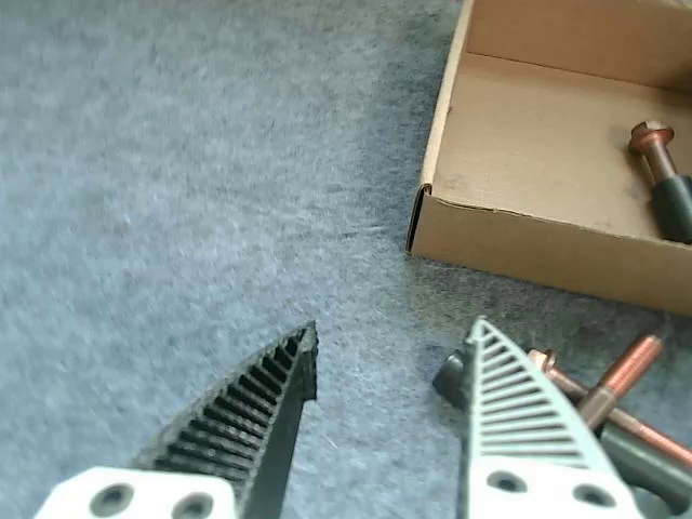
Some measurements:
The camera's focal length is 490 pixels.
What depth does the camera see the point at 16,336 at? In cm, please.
Somewhere near 21.1 centimetres.
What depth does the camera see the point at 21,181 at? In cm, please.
Somewhere near 25.2 centimetres.
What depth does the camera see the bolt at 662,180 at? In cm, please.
Somewhere near 23.3 centimetres.
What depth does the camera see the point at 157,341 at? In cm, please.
Somewhere near 20.9 centimetres.
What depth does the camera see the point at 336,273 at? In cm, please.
Somewhere near 22.4 centimetres.
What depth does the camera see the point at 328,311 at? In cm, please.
Somewhere near 21.5 centimetres.
